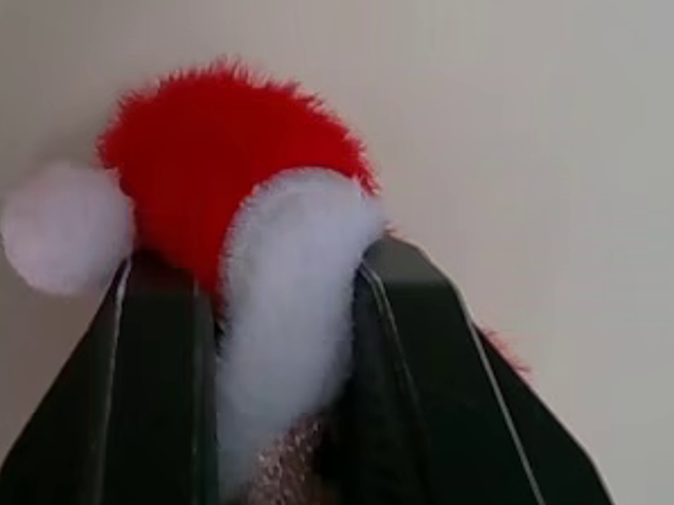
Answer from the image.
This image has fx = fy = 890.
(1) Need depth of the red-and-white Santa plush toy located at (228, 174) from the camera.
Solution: It's 3.3 inches away.
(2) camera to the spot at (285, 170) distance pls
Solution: Somewhere near 3.3 inches.
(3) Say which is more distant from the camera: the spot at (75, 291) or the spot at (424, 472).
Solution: The more distant is the spot at (75, 291).
